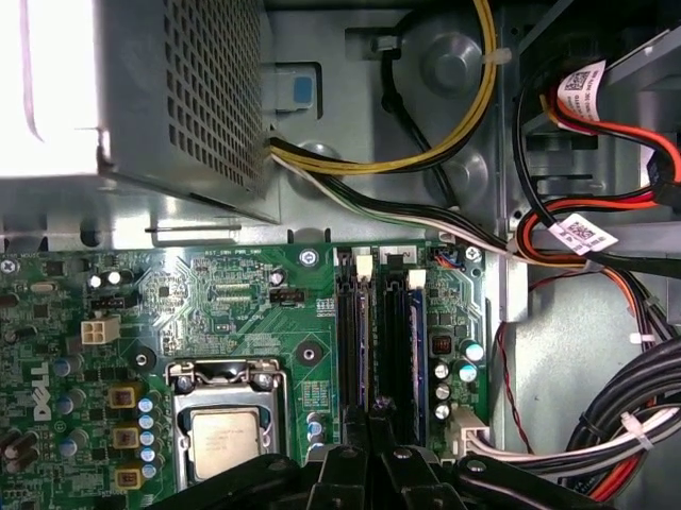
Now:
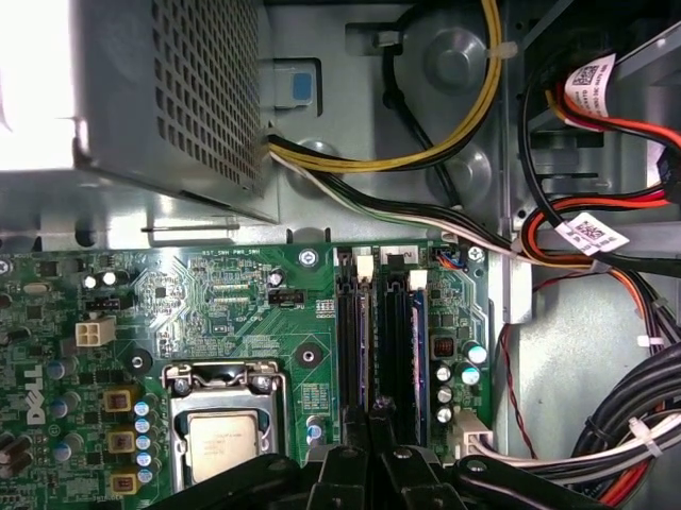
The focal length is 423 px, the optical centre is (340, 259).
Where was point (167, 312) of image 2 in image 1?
[170, 311]
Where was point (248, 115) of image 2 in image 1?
[251, 119]
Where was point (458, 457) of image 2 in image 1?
[455, 452]
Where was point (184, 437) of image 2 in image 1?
[187, 433]
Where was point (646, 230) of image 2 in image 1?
[635, 230]
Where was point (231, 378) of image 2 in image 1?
[233, 376]
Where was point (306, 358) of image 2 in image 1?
[307, 356]
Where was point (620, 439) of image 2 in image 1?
[613, 433]
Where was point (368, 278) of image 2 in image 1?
[367, 278]
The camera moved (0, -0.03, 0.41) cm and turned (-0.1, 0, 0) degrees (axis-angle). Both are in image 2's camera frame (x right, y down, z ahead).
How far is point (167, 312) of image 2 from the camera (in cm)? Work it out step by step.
Match in image 1: (170, 311)
Lens distortion: small
With the camera's turn undone = (170, 311) rotated by (0.1, 0, 0) degrees = (170, 310)
Disparity in x = 170 − 167 = 3 px, too small to triangulate
Estimated depth ≈ 18.4 cm
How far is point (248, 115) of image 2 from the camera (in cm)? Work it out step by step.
Match in image 1: (251, 119)
Lens distortion: small
With the camera's turn undone = (251, 119) rotated by (0.1, 0, 0) degrees = (251, 118)
Disparity in x = 251 − 248 = 3 px, too small to triangulate
Estimated depth ≈ 13.0 cm
